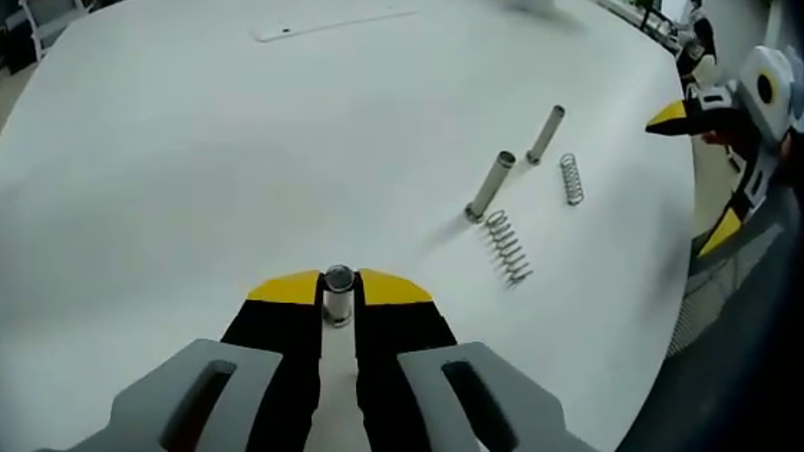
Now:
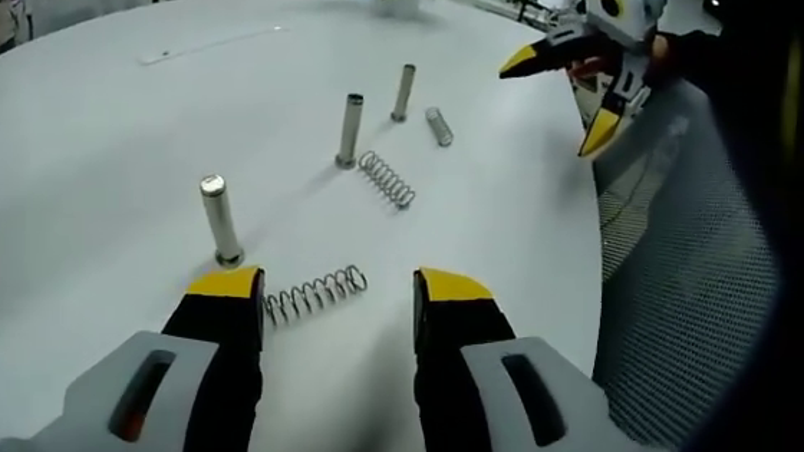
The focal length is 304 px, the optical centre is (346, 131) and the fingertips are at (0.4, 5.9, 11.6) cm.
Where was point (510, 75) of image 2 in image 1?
[655, 130]
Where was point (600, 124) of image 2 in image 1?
[725, 227]
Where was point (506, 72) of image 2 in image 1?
[652, 126]
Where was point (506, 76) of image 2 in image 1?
[651, 131]
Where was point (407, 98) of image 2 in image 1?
[548, 141]
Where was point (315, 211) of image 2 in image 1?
[432, 273]
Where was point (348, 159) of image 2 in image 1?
[478, 213]
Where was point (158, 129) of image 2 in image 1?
[271, 132]
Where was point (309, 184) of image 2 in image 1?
[434, 234]
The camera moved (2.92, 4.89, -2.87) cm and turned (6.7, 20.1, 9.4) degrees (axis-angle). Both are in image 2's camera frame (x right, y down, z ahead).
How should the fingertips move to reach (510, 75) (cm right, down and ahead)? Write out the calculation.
Same point in image 1: (655, 130)
Lens distortion: too large to triangulate
Estimated depth ≈ 28.0 cm
Right of the camera ≈ 17.1 cm
Down from the camera ≈ -5.9 cm
Offset = (right, down, depth) - fingertips = (17.1, -5.9, 28.0) - (0.4, 5.9, 11.6) = (16.7, -11.8, 16.4) cm
Between the fingers? no
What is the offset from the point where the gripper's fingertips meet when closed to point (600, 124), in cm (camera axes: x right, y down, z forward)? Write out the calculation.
Same point in image 1: (725, 227)
Lens distortion: too large to triangulate
Estimated depth ≈ 18.6 cm
Right of the camera ≈ 21.1 cm
Down from the camera ≈ -0.6 cm
Offset = (right, down, depth) - fingertips = (21.1, -0.6, 18.6) - (0.4, 5.9, 11.6) = (20.7, -6.5, 7.0) cm
Between the fingers? no
